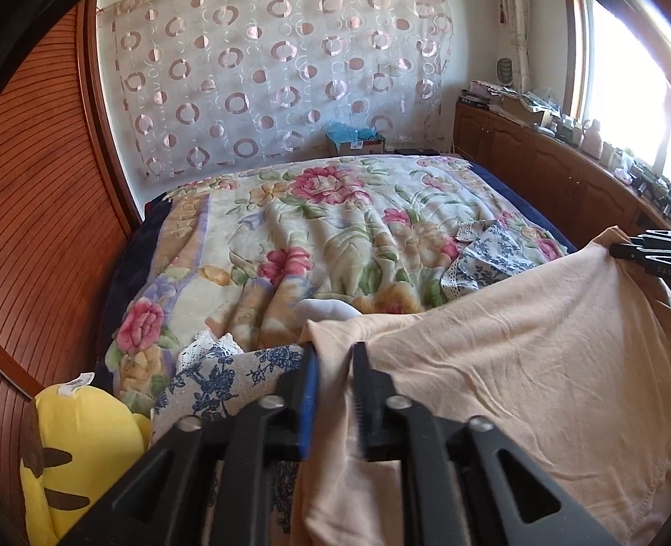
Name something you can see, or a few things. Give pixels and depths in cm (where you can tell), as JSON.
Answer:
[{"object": "flowered blanket", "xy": [340, 219], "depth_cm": 74.5}, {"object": "wooden wardrobe", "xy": [43, 210]}, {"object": "yellow plush toy", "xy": [78, 451]}, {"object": "beige garment", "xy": [493, 363], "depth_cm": 12.1}]

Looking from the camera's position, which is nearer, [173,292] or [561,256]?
[173,292]

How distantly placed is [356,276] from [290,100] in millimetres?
1409

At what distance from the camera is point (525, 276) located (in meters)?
0.18

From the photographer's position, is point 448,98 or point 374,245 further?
point 448,98

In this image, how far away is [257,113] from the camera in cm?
141.3

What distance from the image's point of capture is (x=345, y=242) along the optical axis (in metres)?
0.66

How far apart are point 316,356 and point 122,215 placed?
3.229ft

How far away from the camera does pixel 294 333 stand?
18.44 inches

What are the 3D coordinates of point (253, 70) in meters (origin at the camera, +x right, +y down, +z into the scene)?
(-0.487, -1.209, 1.214)

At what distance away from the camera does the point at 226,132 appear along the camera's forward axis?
1.44 m

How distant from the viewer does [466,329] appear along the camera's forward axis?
5.53 inches

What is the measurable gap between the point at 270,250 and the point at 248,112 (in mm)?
1238

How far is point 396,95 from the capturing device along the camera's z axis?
149.8 centimetres

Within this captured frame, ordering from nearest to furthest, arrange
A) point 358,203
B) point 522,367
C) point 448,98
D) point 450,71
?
point 522,367 → point 358,203 → point 450,71 → point 448,98

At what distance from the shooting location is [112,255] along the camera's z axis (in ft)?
2.11

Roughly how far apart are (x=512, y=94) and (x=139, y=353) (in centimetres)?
201.6

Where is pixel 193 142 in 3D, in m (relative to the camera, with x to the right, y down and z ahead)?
(-0.907, -0.836, 1.404)
